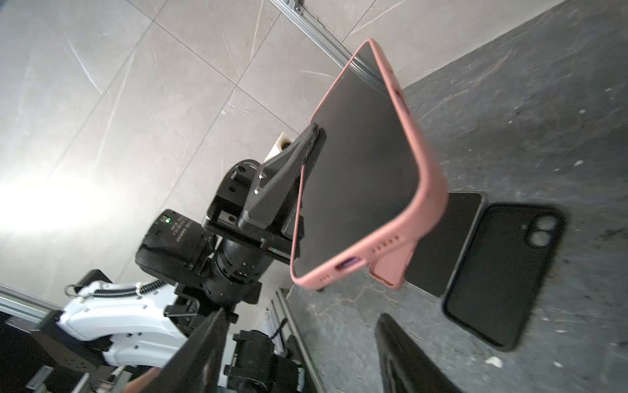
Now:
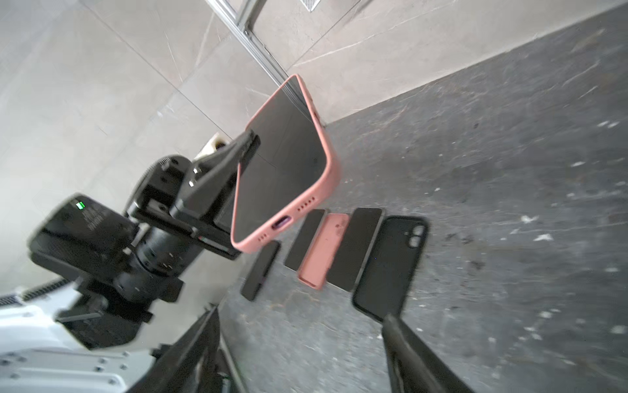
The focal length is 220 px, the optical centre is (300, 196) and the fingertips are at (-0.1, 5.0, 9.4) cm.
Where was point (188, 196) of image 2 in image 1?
[253, 206]
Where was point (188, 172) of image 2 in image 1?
[254, 180]
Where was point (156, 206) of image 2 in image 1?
[226, 218]
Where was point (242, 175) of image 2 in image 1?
[307, 180]
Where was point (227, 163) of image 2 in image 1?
[290, 166]
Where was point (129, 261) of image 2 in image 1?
[211, 268]
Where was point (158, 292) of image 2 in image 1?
[240, 296]
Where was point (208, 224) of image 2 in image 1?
[275, 235]
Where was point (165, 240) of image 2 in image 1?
[238, 250]
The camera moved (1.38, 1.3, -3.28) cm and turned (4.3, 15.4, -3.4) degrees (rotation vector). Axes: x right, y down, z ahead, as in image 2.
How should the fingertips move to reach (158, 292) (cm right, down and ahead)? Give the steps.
Match in image 1: (240, 296)
Lens distortion: small
With the camera's turn undone = (240, 296) rotated by (-4.3, -15.4, 3.4) degrees = (158, 325)
Shift in y = 325 - 292 = 33 px
Pixels from centre = 325 - 196 = 129 px
Depth = (focal length × move down - pixels from centre × move ahead) / shift = (220 × 1.3 - 129 × (-3.28)) / 33 = (286 - (-423.12)) / 33 = 709.12 / 33 = 21.5 cm
Right of the camera ≈ -13.8 cm
Down from the camera ≈ 8.8 cm
Offset = (right, down, depth) - fingertips = (-13.8, 8.8, 21.5) - (-0.1, 5.0, 9.4) = (-13.7, 3.8, 12.1) cm
Between the fingers? no
